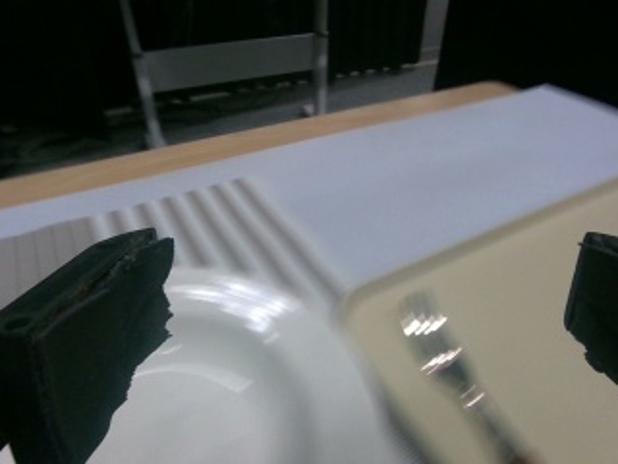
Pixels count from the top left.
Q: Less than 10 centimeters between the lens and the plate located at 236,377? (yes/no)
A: No
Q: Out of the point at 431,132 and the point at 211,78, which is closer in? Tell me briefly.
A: the point at 431,132
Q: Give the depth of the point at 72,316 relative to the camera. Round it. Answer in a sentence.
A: It's roughly 6 centimeters from the lens.
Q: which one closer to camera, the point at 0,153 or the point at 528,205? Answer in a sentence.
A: Pretty sure it's the point at 528,205.
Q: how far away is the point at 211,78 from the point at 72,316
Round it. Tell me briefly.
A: 173 centimeters
